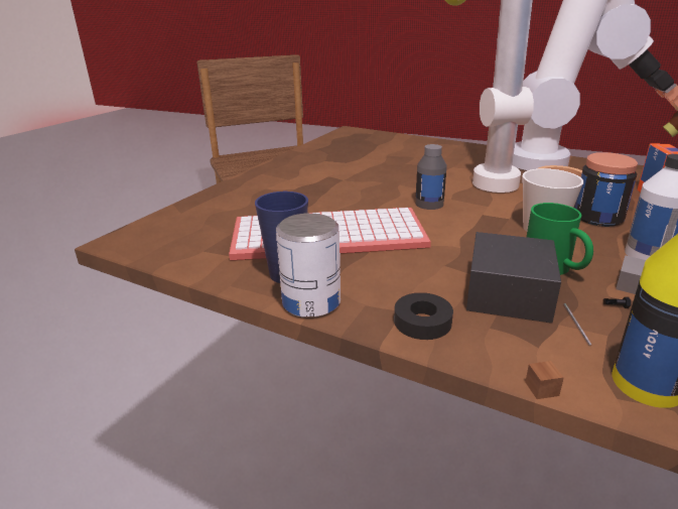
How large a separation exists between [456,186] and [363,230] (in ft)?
0.986

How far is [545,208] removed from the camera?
70.2 cm

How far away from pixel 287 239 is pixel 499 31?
0.584 metres

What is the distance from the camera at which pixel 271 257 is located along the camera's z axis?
66.3 centimetres

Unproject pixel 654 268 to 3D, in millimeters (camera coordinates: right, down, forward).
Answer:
(280, 12, 431)

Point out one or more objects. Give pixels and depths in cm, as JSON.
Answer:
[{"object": "block", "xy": [544, 380], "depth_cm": 47.2}, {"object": "mug", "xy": [560, 233], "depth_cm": 65.2}, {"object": "box", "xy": [514, 277], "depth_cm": 57.5}]

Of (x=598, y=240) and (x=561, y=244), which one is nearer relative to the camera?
(x=561, y=244)

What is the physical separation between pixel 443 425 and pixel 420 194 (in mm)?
813

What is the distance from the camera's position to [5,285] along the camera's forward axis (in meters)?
2.147

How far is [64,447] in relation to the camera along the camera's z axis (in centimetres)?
140.2

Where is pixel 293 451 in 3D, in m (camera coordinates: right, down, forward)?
(-0.120, 0.527, 1.362)

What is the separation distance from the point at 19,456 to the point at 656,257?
1.568 m

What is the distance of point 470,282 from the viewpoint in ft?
1.950

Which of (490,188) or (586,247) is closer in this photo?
(586,247)

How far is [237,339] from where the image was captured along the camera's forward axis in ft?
5.878

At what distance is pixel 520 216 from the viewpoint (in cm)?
85.8

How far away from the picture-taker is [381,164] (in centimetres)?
111.5

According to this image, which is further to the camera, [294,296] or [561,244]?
[561,244]
